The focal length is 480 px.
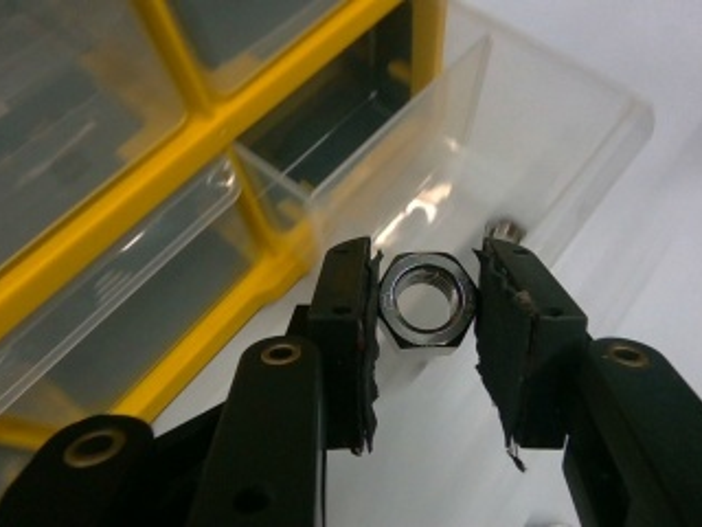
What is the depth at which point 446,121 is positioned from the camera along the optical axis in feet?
0.766

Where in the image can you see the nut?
[426,299]

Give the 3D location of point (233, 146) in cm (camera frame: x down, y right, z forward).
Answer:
(-4.3, -4.2, 17.6)

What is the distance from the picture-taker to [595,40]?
1.084 feet

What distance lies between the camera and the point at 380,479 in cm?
21.5

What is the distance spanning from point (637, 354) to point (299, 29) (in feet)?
0.530

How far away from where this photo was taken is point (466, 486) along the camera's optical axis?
0.688ft

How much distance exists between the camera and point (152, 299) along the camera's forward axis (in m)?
0.201

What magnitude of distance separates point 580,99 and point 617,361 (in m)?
0.169

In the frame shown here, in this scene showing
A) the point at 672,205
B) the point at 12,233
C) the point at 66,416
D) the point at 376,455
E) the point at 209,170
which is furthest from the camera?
the point at 672,205

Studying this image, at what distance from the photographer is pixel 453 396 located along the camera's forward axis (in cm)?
22.8

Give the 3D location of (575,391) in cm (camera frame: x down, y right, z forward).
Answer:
(1.8, 3.1, 6.4)

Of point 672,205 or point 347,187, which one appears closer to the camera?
point 347,187

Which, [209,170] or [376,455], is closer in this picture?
[209,170]

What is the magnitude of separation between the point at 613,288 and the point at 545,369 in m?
0.213

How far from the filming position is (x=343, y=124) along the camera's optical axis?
0.927ft

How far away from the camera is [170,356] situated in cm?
22.9

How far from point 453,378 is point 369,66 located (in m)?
0.175
